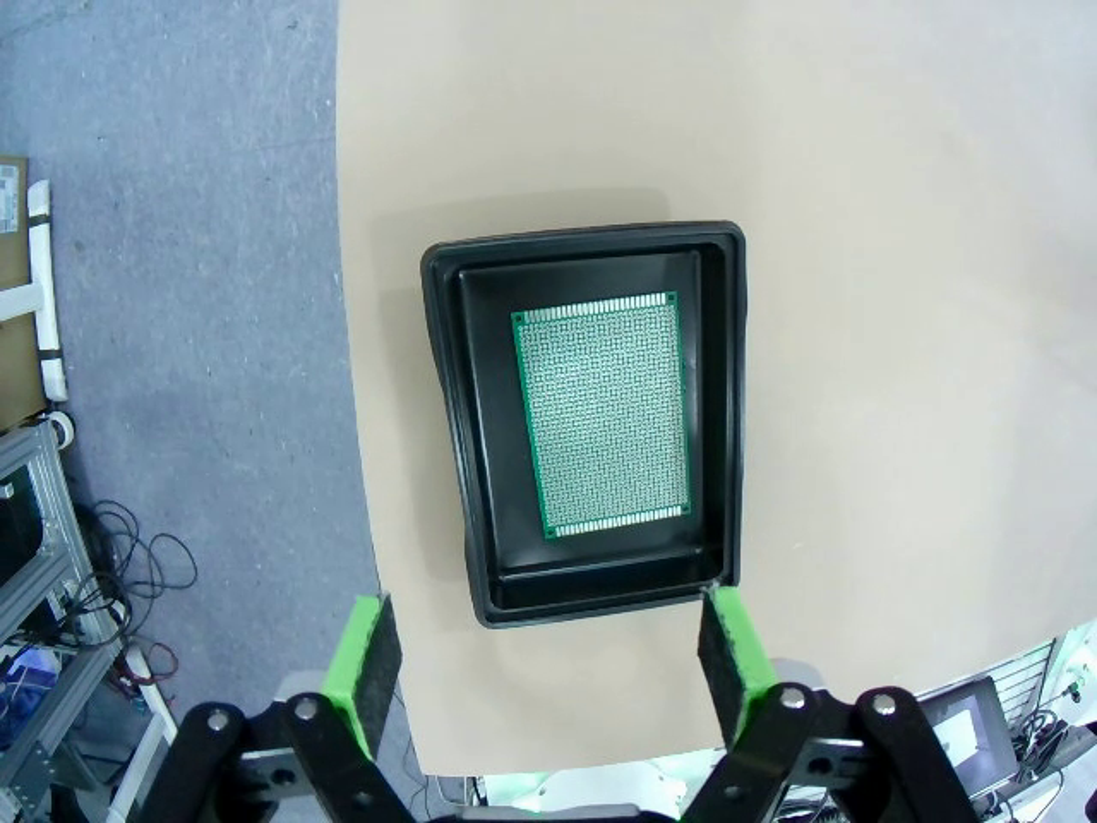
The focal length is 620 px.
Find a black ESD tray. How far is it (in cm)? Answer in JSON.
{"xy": [527, 578], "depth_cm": 32.0}
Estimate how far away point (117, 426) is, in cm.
111.6
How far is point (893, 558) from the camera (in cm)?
35.6
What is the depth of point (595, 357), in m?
0.29
